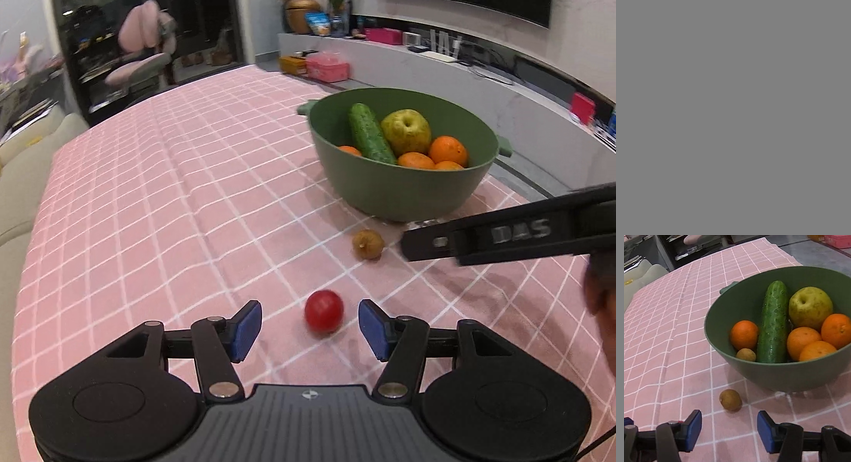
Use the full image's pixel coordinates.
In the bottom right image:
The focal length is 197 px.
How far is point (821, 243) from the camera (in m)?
1.543
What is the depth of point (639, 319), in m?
0.543
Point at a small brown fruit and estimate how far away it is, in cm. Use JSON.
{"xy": [730, 399], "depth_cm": 21.8}
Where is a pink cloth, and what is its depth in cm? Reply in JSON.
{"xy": [649, 354], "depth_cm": 38.0}
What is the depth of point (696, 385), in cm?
27.8
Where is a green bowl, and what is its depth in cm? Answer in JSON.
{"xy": [798, 375], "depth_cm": 15.6}
